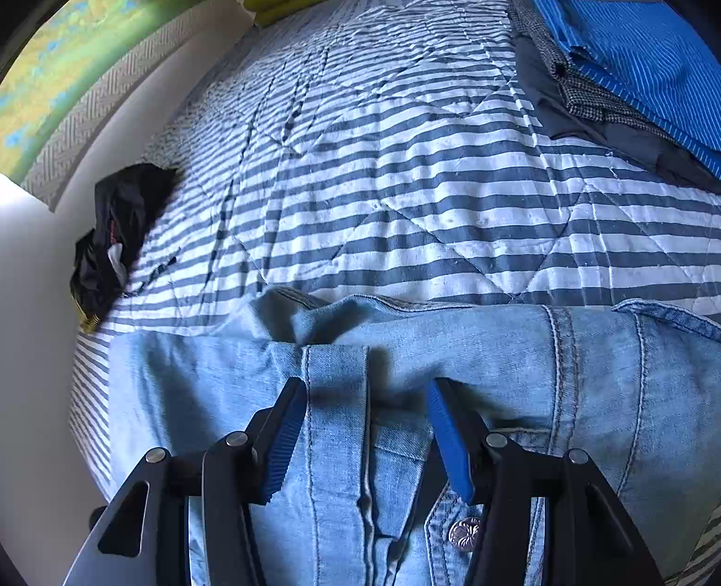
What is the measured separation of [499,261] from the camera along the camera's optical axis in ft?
0.49

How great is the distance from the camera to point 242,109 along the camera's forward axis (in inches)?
14.96

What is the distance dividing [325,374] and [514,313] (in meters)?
0.09

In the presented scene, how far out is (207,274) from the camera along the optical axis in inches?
10.13

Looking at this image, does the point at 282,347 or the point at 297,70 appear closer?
the point at 282,347

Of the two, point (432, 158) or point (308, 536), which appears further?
point (432, 158)

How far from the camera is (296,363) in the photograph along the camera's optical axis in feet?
0.44

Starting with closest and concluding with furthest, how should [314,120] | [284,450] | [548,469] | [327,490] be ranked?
1. [548,469]
2. [284,450]
3. [327,490]
4. [314,120]

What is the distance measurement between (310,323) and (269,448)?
0.08 m

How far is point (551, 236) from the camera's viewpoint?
14.0 cm

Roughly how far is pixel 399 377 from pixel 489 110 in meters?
0.21

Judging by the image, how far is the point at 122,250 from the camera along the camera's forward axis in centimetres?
35.7

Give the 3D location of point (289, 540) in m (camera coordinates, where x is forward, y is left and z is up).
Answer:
(0.125, 0.045, -0.151)

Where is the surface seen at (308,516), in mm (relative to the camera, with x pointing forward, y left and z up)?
(121, 29, -122)

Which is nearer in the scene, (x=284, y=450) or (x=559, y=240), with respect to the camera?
(x=284, y=450)

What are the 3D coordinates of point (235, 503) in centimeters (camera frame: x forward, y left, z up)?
(4.8, 2.9, -4.7)

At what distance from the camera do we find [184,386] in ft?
0.54

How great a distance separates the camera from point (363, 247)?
0.19 meters

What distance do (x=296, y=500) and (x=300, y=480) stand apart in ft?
0.06

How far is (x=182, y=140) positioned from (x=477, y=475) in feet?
2.34

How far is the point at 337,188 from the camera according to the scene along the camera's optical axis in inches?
8.55

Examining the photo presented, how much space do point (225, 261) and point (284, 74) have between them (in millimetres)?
364

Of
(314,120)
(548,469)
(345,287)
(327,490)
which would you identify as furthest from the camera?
(314,120)
